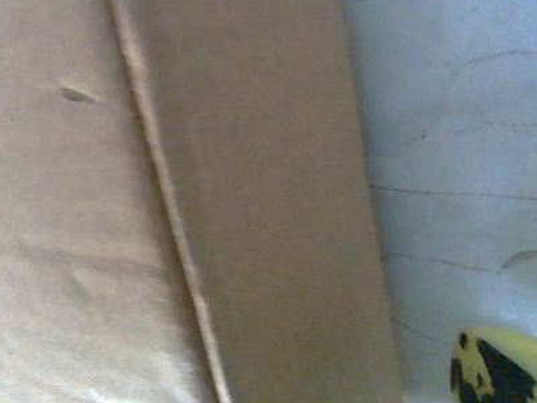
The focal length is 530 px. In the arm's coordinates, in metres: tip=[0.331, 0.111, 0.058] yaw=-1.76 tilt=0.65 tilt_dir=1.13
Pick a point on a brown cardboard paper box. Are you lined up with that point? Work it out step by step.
Brown cardboard paper box: pixel (64, 115)
Where the gripper would land if lowered vertically: (206, 357)
Offset right in the picture ≈ -0.023 m
Offset up in the picture ≈ 0.041 m
Picture right, in the arm's axes = (cos(yaw), sin(yaw)) = (cos(-1.76), sin(-1.76)) = (-0.188, -0.982)
Picture up, in the arm's axes = (-sin(yaw), cos(yaw)) = (0.982, -0.188)
Move = offset right × picture right + offset up × picture up = -0.023 × (-0.188, -0.982) + 0.041 × (0.982, -0.188) = (0.045, 0.015) m
New position = tip + move = (0.331, 0.111) + (0.045, 0.015) = (0.376, 0.126) m
Distance to move = √(0.045² + 0.015²) = 0.047 m
Lined up (within 0.02 m)? 0.047 ≥ 0.02, so no
